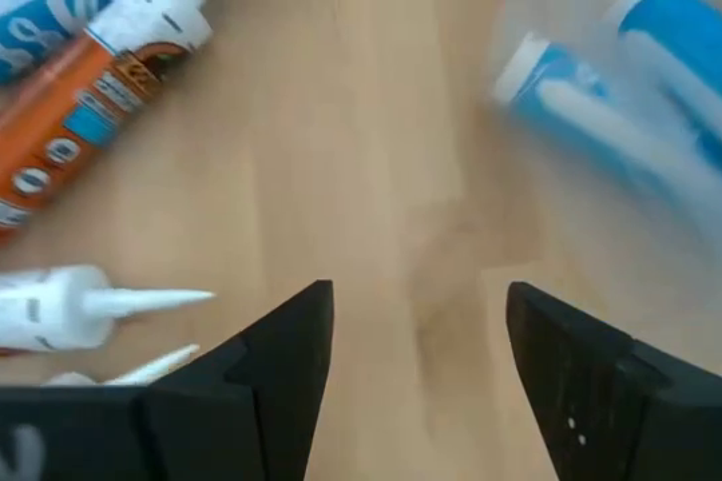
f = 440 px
Report the horizontal and vertical correction that brings the gripper in line with the orange tube near (39, 140). Measure in cm.
21.6 left, 2.2 up
